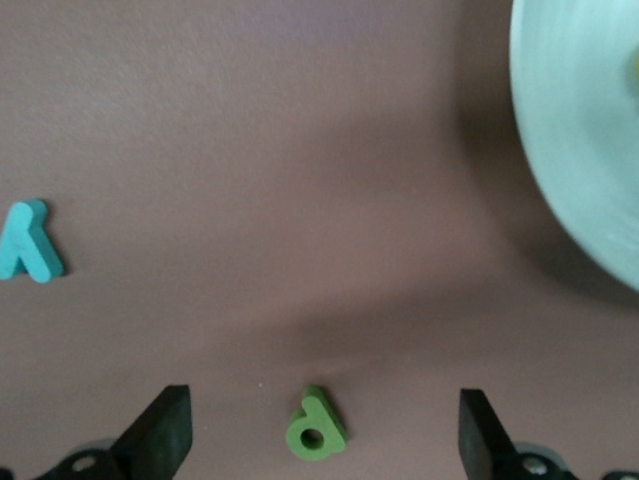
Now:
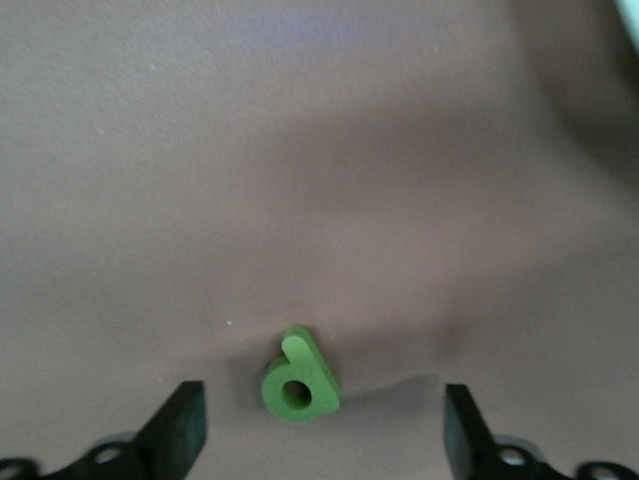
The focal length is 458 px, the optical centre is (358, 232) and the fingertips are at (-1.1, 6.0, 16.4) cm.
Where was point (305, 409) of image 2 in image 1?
[319, 449]
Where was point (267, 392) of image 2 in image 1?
[289, 437]
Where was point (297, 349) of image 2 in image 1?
[313, 405]
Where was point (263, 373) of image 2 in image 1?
[286, 422]
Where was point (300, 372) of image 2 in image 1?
[315, 421]
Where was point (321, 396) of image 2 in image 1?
[331, 439]
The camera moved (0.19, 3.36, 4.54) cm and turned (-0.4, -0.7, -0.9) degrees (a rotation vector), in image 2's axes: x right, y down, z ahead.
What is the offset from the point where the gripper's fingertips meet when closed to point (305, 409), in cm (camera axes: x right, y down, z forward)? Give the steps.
Same point in image 1: (319, 449)
Lens distortion: small
Corrected for the turn = (319, 449) rotated by (0.4, 0.7, 0.9) degrees = (321, 444)
Disparity in y = 444 - 409 = 35 px
Pixels from centre = 444 - 232 = 212 px
Depth = (focal length * move down - pixels from centre * move ahead) / disparity = (458 * 3.36 - 212 * 4.54) / 35 = (1538.88 - 962.48) / 35 = 576.4 / 35 = 16.5 cm
Right of the camera = (x - centre x) * depth / focal length = (305 - 358) * 16.5 / 458 = -1.9 cm
Down from the camera = (y - centre y) * depth / focal length = (409 - 232) * 16.5 / 458 = 6.4 cm
From the fingertips = (right, down, depth) - fingertips = (-1.9, 6.4, 16.5) - (-1.1, 6.0, 16.4) = (-0.8, 0.4, 0.1) cm
If I closed now, would that point be between the fingertips? yes
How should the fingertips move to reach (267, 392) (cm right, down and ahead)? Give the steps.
Same point in image 1: (289, 437)
Lens distortion: small
Corrected for the turn = (289, 437) rotated by (0.4, 0.7, 0.9) degrees = (292, 432)
Disparity in y = 432 - 392 = 40 px
Pixels from centre = 432 - 232 = 200 px
Depth = (focal length * move down - pixels from centre * move ahead) / disparity = (458 * 3.36 - 200 * 4.54) / 40 = (1538.88 - 908) / 40 = 630.88 / 40 = 15.8 cm
Right of the camera = (x - centre x) * depth / focal length = (267 - 358) * 15.8 / 458 = -3.1 cm
Down from the camera = (y - centre y) * depth / focal length = (392 - 232) * 15.8 / 458 = 5.5 cm
From the fingertips = (right, down, depth) - fingertips = (-3.1, 5.5, 15.8) - (-1.1, 6.0, 16.4) = (-2.0, -0.5, -0.6) cm
If I closed now, would that point be between the fingertips? maybe
